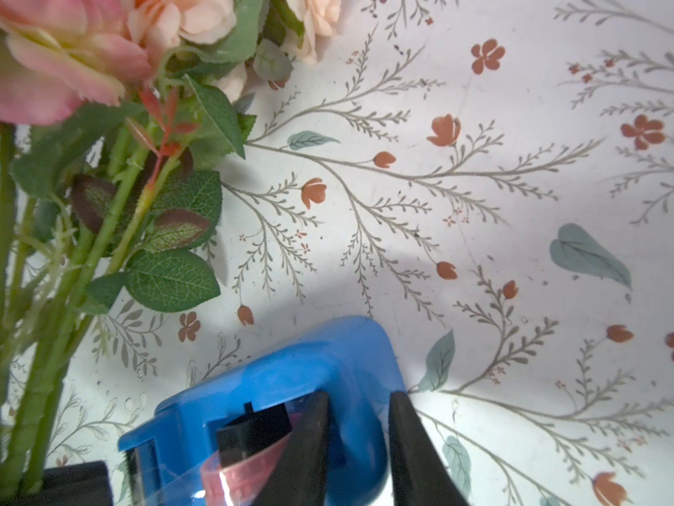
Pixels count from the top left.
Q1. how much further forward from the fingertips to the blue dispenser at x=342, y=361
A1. It's 0.6 centimetres.

